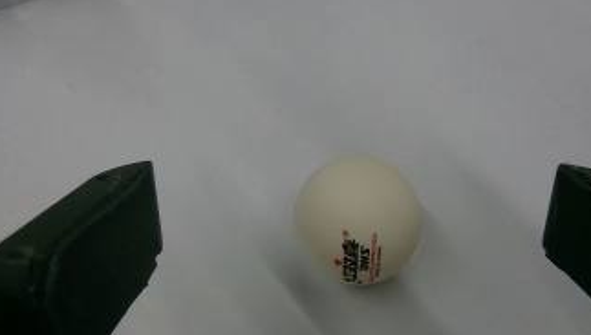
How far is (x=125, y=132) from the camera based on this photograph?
0.164 metres

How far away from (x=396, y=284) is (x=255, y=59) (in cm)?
11.4

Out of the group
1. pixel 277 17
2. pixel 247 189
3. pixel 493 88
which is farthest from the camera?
pixel 277 17

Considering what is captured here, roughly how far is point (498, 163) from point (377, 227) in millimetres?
77

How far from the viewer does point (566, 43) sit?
0.603 ft

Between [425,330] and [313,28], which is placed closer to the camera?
[425,330]

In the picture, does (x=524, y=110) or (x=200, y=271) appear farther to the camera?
(x=524, y=110)

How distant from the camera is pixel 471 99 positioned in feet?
0.555

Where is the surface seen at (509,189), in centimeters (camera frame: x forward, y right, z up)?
(14.9, 8.3, -0.9)

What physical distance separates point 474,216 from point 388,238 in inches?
2.11

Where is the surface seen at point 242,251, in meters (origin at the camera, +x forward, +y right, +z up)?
(0.140, -0.018, -0.029)

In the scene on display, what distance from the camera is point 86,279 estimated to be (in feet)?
0.215

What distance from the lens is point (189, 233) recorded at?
14.4cm

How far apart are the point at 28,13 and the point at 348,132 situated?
0.553ft

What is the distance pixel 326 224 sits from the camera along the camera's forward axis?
0.111 meters

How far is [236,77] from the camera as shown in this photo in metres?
0.177

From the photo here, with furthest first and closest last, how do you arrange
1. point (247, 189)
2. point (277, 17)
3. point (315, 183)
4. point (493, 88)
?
point (277, 17)
point (493, 88)
point (247, 189)
point (315, 183)

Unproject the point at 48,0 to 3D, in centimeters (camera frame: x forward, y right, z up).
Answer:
(20.3, -12.4, 8.4)

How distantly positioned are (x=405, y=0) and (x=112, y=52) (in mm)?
145

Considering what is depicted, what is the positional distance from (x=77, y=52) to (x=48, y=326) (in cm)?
16.2

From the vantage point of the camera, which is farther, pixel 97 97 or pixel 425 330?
pixel 97 97

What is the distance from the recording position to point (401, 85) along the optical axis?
173mm

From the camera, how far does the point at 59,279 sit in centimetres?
5.9
